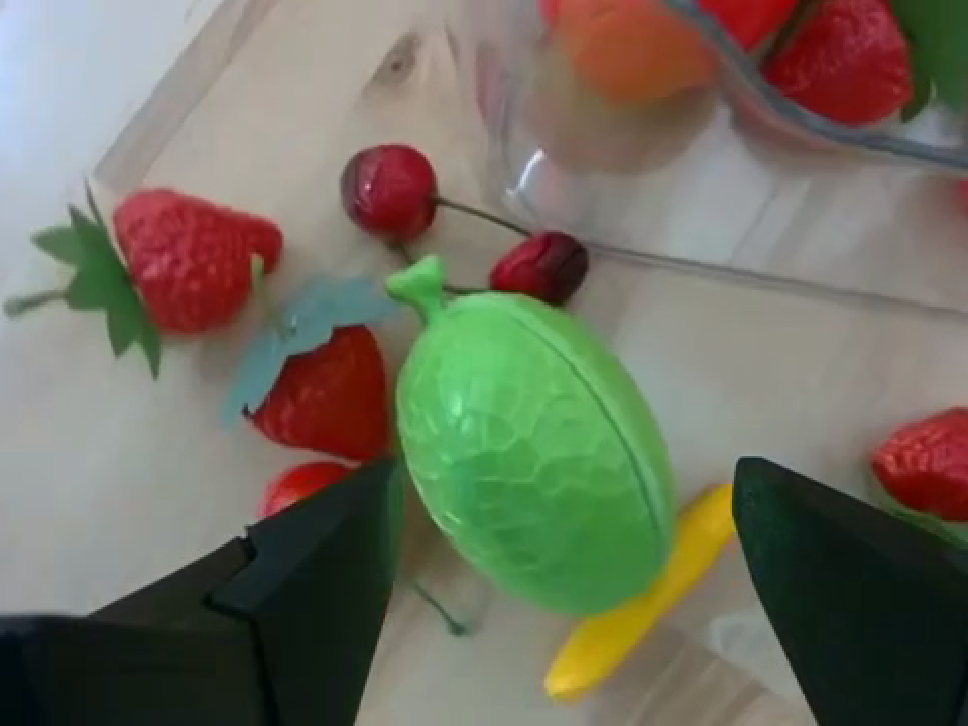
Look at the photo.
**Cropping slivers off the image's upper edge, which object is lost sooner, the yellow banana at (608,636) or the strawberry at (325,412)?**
the strawberry

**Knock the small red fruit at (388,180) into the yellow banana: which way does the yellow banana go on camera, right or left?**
right

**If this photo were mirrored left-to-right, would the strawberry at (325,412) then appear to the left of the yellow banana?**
no

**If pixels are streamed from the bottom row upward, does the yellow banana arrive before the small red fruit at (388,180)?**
yes

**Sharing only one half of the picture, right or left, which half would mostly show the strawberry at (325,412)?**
left

